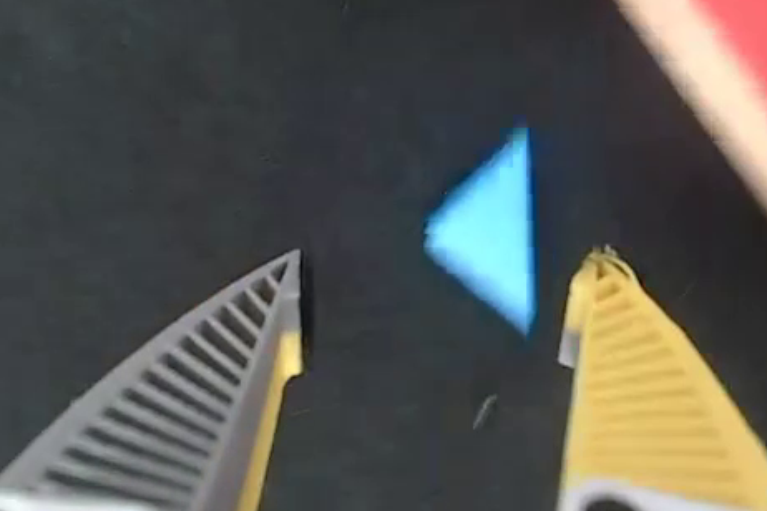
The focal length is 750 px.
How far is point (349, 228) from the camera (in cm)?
20.2
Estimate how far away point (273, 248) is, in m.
0.208
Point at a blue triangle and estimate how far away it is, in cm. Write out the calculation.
Position in the image: (478, 234)
Edge pixels: (425, 234), (531, 230)
Apparent size = sqrt((531 - 425)^2 + (234 - 230)^2) = 106 px
Actual size: about 2.7 cm
Distance from the camera = focal length * actual size / apparent size = 750 * 2.7 / 106 = 19.1 cm
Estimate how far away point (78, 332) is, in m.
0.230
